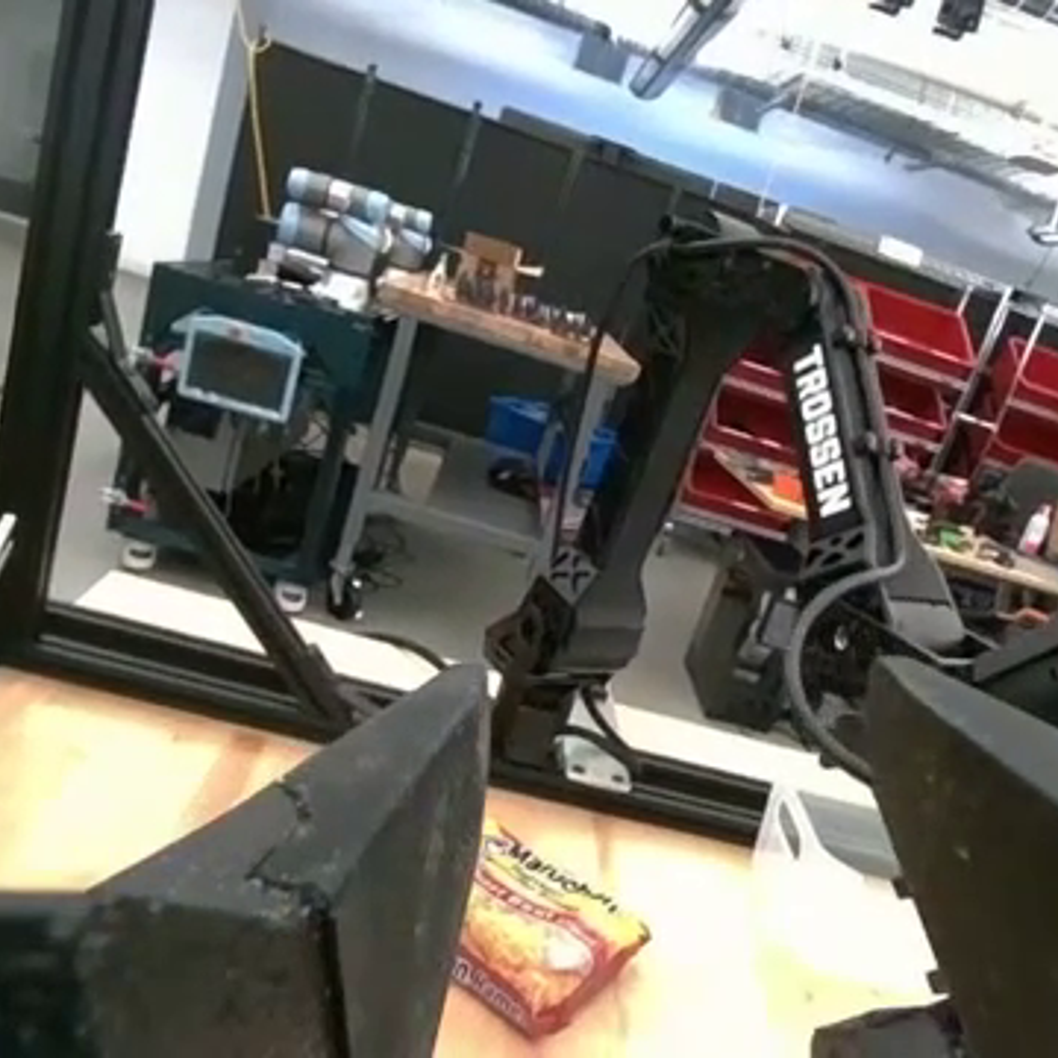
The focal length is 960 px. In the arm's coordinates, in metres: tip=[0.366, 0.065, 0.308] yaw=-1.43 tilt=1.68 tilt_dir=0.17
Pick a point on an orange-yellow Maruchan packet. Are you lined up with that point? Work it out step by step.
Orange-yellow Maruchan packet: at (551, 936)
Where the gripper would land if it went straight down: below the image
Error right in the image ≈ 0.044 m
Error up in the image ≈ 0.321 m
Image right, in the arm's axes = (cos(yaw), sin(yaw)) = (cos(-1.43), sin(-1.43)) = (0.140, -0.990)
Image up, in the arm's axes = (-sin(yaw), cos(yaw)) = (0.990, 0.140)
Move = error right × image right + error up × image up = 0.044 × (0.140, -0.990) + 0.321 × (0.990, 0.140) = (0.324, 0.001) m
New position = tip + move = (0.366, 0.065) + (0.324, 0.001) = (0.690, 0.066) m
Distance to move = √(0.324² + 0.001²) = 0.324 m
Lined up (within 0.02 m)? 0.324 ≥ 0.02, so no
